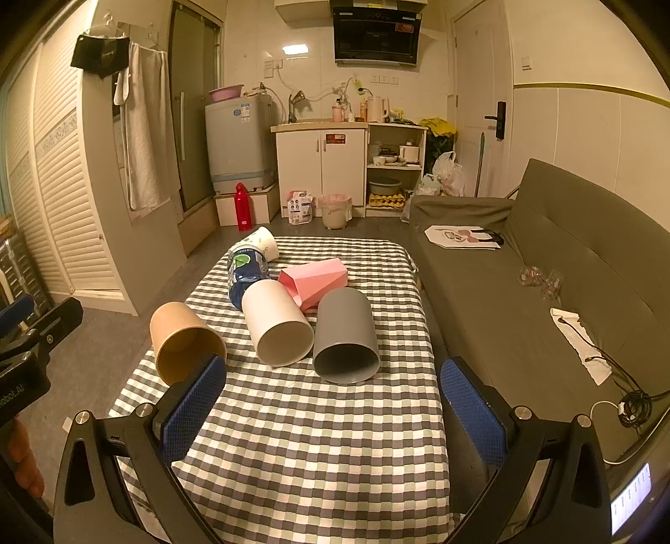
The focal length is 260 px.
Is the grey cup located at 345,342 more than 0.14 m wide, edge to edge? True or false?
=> False.
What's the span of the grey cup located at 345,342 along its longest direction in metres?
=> ~0.11 m.
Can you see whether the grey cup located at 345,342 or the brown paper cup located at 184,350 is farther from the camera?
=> The brown paper cup.
